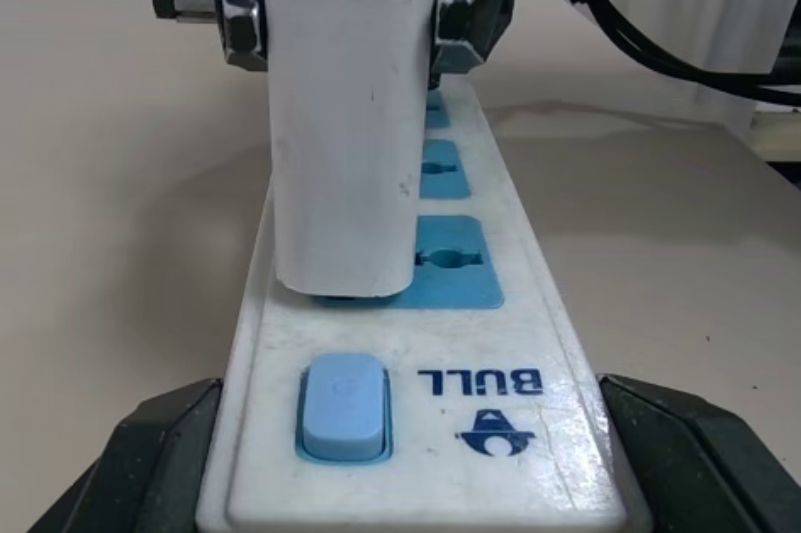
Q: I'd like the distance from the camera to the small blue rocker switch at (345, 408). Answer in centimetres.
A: 9.0 cm.
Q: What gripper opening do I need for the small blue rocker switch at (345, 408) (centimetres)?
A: 1.3 cm.
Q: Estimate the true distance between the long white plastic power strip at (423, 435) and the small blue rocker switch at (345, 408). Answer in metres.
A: 0.011 m.
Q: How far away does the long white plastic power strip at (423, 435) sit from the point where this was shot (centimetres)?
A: 9.1 cm.
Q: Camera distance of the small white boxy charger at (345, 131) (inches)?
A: 3.5 in.
